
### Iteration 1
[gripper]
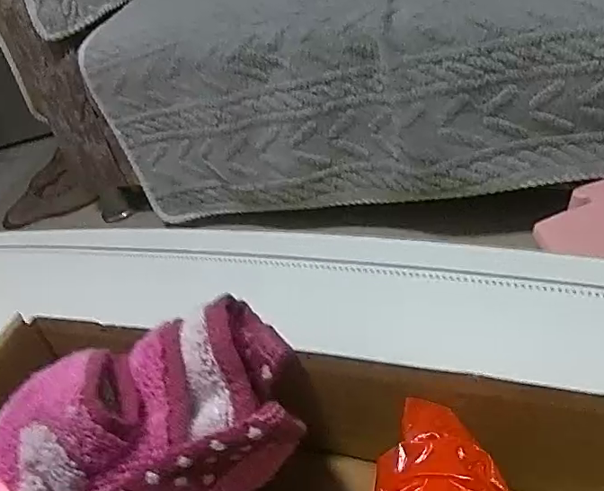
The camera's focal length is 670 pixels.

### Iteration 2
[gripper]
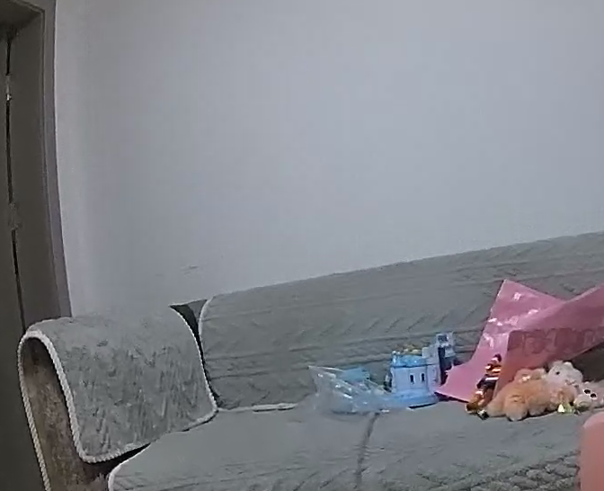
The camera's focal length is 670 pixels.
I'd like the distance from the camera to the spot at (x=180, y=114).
Roughly 84.2 inches.
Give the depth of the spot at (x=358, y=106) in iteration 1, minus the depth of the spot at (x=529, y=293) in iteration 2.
-23.4 inches.
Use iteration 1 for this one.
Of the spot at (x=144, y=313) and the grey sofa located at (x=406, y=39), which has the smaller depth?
The spot at (x=144, y=313).
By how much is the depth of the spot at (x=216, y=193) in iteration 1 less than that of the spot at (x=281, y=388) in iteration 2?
24.1 inches.
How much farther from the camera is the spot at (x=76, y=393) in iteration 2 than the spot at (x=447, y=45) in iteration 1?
22.3 inches.
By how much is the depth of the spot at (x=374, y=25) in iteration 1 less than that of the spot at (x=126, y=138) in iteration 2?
52.2 inches.
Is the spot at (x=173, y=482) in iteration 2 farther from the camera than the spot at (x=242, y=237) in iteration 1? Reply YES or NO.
YES.
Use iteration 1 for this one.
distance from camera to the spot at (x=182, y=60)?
Roughly 40.7 inches.
